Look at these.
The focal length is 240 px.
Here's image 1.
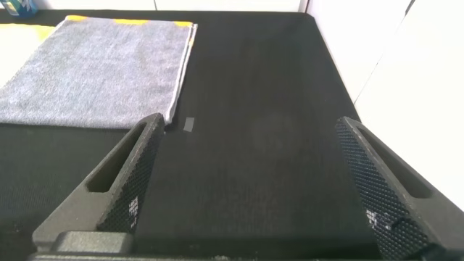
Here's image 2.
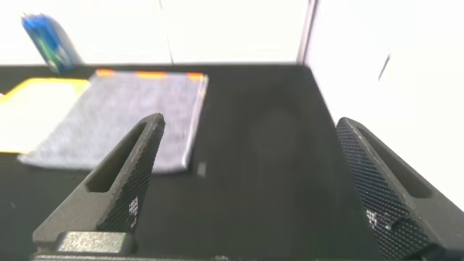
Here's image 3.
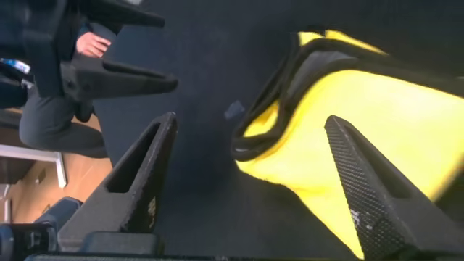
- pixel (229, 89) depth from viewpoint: 30.9 centimetres
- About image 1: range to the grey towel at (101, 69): 47.6 centimetres
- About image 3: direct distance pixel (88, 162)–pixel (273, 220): 187.9 centimetres
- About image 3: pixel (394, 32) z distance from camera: 22.3 centimetres
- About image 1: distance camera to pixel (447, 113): 26.9 centimetres
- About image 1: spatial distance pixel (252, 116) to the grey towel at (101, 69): 32.4 centimetres
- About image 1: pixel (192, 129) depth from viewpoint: 38.9 centimetres
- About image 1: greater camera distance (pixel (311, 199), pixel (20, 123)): pixel (20, 123)
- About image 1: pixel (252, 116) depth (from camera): 40.9 centimetres
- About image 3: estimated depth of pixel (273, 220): 23.7 centimetres
